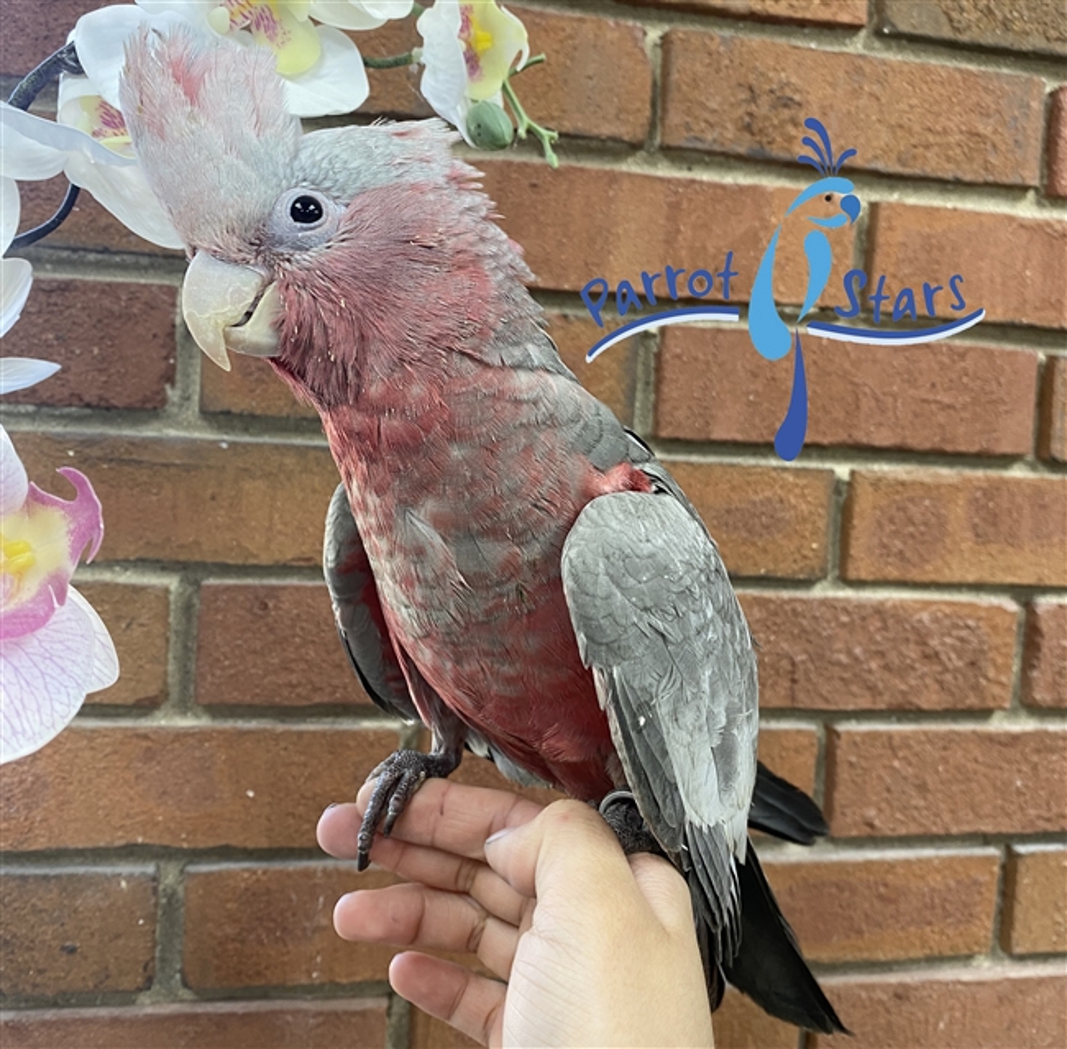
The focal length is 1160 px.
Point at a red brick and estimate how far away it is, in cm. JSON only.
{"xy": [847, 393], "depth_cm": 53.3}
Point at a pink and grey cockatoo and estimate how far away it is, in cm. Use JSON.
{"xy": [475, 490], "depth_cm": 38.4}
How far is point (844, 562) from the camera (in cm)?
54.0
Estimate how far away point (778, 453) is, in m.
0.531
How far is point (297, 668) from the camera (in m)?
0.508
